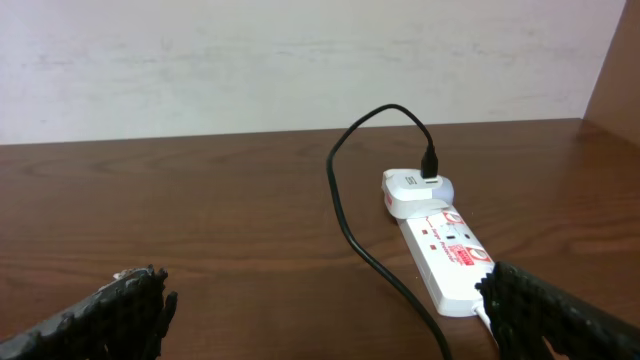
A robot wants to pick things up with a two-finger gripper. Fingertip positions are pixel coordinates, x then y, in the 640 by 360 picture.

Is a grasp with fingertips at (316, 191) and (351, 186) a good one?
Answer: No

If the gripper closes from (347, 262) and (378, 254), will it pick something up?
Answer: Yes

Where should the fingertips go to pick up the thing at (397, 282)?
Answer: [[331, 236], [358, 230]]

